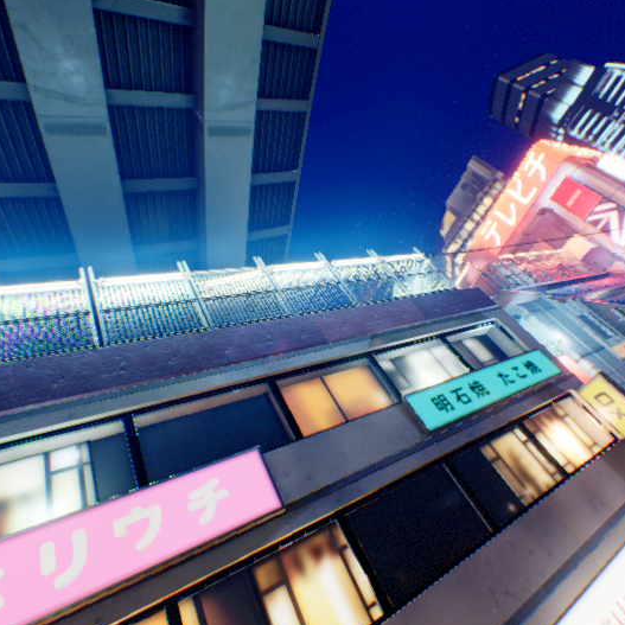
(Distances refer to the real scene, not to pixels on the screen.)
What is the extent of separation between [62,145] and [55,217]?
4.26 meters

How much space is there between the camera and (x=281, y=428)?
7951 millimetres

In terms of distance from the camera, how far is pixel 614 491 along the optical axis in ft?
26.8

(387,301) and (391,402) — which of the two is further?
(387,301)

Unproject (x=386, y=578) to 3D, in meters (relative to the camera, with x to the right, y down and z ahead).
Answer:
(1.27, 4.55, 6.34)

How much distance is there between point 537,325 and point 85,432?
16193 millimetres

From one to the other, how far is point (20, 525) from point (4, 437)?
1.31 meters

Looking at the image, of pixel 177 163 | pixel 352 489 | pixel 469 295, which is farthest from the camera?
pixel 177 163

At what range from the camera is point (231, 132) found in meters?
16.1

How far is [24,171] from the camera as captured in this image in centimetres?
1529

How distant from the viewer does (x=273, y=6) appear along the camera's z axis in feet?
49.8

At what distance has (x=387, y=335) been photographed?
10.1m

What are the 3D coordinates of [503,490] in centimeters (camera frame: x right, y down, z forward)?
(428, 399, 822)

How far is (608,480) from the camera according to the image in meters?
8.35

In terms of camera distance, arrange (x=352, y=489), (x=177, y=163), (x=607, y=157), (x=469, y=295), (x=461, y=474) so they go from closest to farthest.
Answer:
(x=352, y=489)
(x=461, y=474)
(x=469, y=295)
(x=177, y=163)
(x=607, y=157)

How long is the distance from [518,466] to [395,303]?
5.27 metres

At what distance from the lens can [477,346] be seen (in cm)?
1184

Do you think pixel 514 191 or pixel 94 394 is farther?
pixel 514 191

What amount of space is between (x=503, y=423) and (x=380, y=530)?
13.7 ft

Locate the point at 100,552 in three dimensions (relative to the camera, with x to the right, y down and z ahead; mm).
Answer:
(-2753, 3130, 5024)

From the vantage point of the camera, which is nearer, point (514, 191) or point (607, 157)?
point (607, 157)

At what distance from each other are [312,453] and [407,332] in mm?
4780

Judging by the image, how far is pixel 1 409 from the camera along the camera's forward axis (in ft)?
20.2
